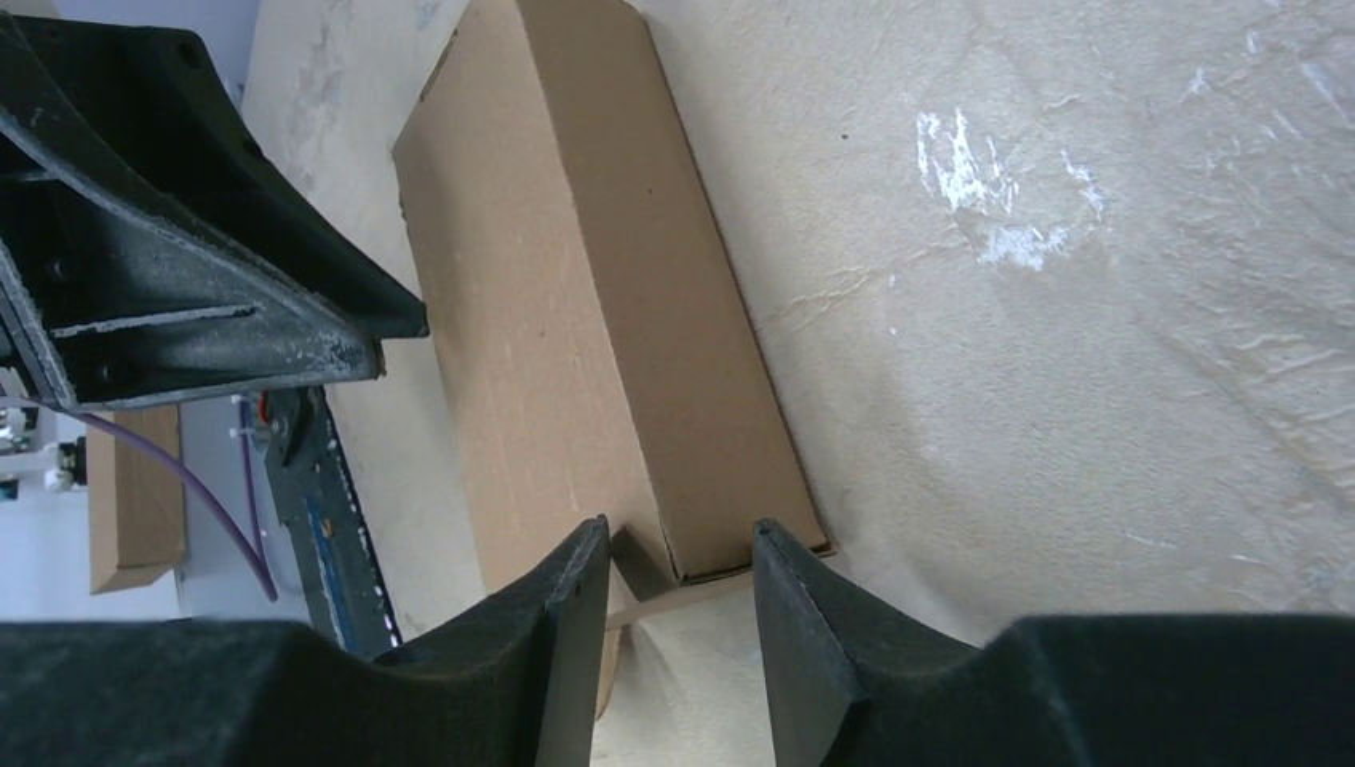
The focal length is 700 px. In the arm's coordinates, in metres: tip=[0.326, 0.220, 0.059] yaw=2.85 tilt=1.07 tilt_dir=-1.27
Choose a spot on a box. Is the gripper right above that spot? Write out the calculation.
Box: pixel (593, 306)
Spot straight below the gripper: (681, 515)
Gap right in the picture: about -0.023 m
Gap up in the picture: about 0.046 m
Picture right, in the arm's axes = (cos(yaw), sin(yaw)) = (cos(2.85), sin(2.85)) = (-0.958, 0.287)
Picture up, in the arm's axes = (-sin(yaw), cos(yaw)) = (-0.287, -0.958)
Move = gap right * picture right + gap up * picture up = -0.023 * (-0.958, 0.287) + 0.046 * (-0.287, -0.958) = (0.009, -0.051) m
New position = tip + move = (0.326, 0.220) + (0.009, -0.051) = (0.335, 0.169) m
Length of the move = sqrt(0.009^2 + (-0.051)^2) = 0.052 m
Lined up (within 0.02 m)? 0.052 >= 0.02, so no
